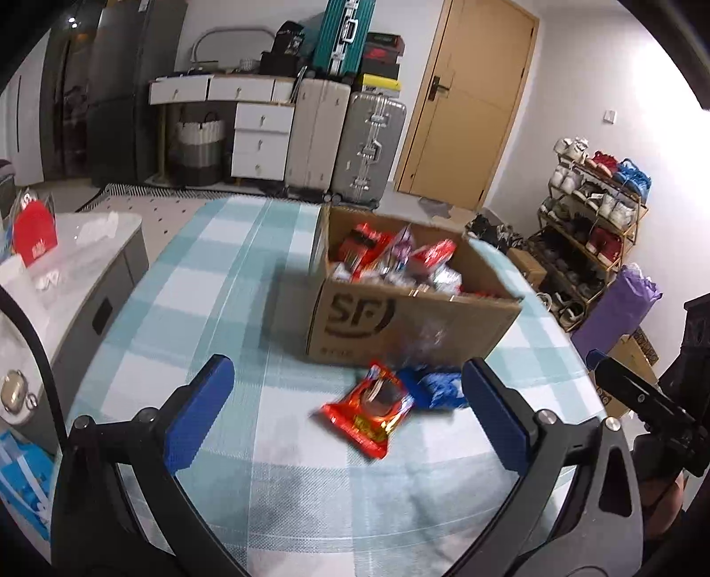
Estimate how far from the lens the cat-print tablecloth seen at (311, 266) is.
can't see any cat-print tablecloth
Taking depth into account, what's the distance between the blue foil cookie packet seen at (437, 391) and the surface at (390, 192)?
253.0 centimeters
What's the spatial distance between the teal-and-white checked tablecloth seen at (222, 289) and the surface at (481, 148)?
305.9 centimeters
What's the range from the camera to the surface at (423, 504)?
19.0 centimeters
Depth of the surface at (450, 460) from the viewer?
23.5 centimeters
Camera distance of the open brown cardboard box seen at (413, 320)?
26.7 centimeters
